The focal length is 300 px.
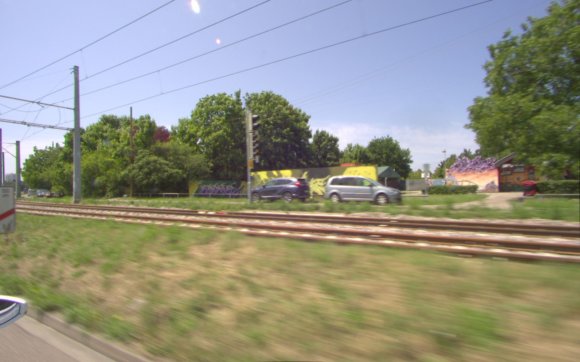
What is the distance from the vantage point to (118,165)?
3777cm

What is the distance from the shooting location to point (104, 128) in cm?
4746

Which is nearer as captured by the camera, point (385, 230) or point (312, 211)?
point (385, 230)

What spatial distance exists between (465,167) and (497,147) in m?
22.0

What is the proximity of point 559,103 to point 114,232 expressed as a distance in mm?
26214

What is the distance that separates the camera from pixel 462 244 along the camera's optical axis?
5.59 metres

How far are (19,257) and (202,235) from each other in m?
3.40

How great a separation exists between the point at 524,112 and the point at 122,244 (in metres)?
25.1

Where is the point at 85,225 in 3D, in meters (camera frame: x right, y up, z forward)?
(-4.67, -0.86, 6.76)

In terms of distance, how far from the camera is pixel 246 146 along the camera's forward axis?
40.3m

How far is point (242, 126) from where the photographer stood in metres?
42.1

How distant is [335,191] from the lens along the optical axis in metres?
17.2

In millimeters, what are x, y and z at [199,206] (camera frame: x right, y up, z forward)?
(-4709, -989, 15310)

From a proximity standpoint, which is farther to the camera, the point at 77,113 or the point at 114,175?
the point at 114,175

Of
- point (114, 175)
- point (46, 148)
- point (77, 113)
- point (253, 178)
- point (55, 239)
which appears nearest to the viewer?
point (55, 239)

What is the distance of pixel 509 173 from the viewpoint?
38.0m

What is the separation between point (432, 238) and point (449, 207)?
16.4ft

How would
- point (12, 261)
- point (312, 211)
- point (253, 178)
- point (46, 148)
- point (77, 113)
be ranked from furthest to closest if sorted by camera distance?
1. point (46, 148)
2. point (253, 178)
3. point (77, 113)
4. point (312, 211)
5. point (12, 261)

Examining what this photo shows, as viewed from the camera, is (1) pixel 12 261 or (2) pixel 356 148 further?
(2) pixel 356 148

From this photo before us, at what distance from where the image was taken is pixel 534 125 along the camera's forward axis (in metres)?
18.0

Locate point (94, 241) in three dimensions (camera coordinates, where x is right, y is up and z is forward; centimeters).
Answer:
(-356, -97, 537)

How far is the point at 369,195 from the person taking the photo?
1620cm

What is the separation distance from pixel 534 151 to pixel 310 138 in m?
33.9
